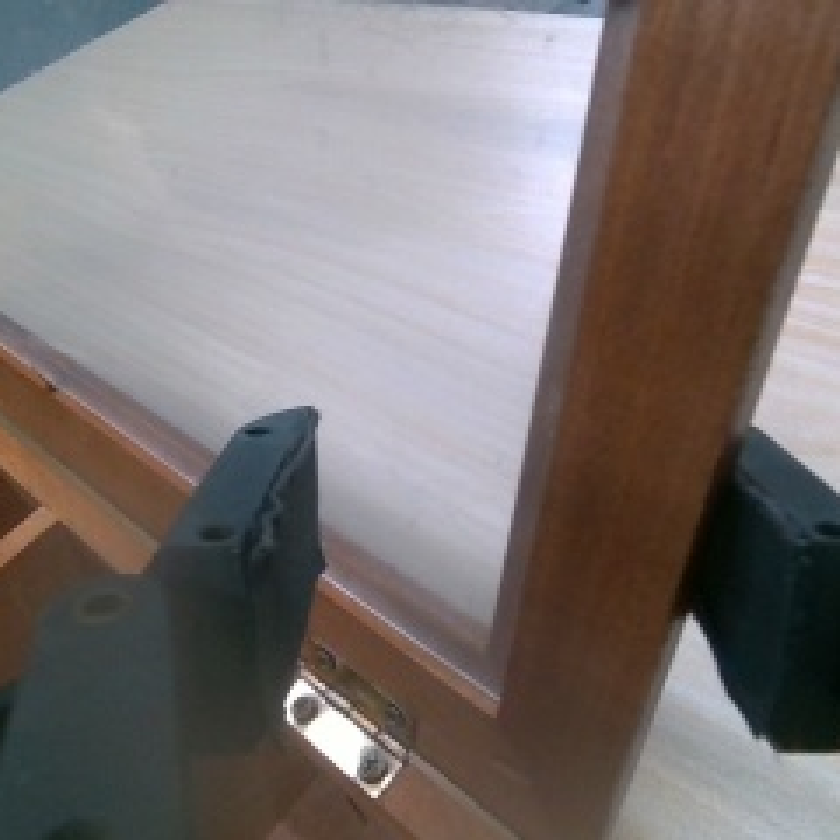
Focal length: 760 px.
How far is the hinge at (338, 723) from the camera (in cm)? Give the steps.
Physical size ≈ 1.0 cm
Edges: (318, 746), (372, 686)
Apparent size = √((372 - 318)² + (746 - 686)²) = 81 px
Depth = focal length · physical size / apparent size = 760 · 1.0 / 81 = 9.4 cm
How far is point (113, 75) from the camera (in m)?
0.132
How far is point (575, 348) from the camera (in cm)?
7.5
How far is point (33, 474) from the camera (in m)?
0.174
